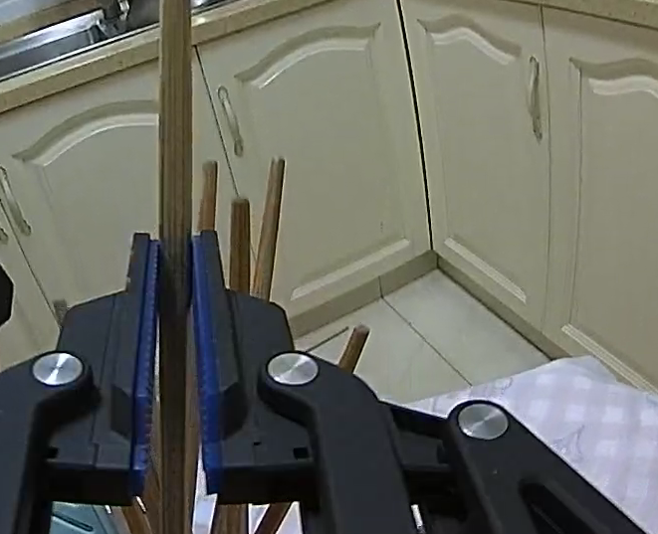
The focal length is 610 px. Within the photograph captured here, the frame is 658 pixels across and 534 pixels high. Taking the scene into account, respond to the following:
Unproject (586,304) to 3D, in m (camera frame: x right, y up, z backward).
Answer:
(0.476, -0.095, -1.069)

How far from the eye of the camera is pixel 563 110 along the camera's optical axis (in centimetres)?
90.7

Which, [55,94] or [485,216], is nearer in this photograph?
[55,94]

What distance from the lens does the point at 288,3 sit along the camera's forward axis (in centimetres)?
106.6

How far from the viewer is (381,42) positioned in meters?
1.19

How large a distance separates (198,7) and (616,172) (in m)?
0.82

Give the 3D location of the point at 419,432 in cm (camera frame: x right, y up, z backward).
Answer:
(1.4, -2.4, -8.5)

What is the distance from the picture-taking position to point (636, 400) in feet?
1.13

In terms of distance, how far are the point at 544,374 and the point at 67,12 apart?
143.9 cm

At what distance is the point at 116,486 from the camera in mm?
71

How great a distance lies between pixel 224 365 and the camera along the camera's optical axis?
3.45 inches

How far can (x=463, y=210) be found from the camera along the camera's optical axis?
4.382 feet

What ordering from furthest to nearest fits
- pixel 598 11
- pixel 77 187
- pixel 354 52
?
pixel 354 52 → pixel 77 187 → pixel 598 11

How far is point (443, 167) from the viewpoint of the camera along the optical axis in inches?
52.24

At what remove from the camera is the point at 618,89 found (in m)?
0.79

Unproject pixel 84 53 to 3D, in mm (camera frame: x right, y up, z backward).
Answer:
(-443, 383, -1005)

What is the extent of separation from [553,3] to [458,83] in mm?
335

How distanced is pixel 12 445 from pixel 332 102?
1.20 meters

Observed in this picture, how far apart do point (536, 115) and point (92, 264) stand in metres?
0.86

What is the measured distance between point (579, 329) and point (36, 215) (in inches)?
41.08

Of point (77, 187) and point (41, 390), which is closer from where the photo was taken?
point (41, 390)

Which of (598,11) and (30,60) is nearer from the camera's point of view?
(598,11)

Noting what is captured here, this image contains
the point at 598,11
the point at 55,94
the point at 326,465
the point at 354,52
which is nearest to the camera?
the point at 326,465
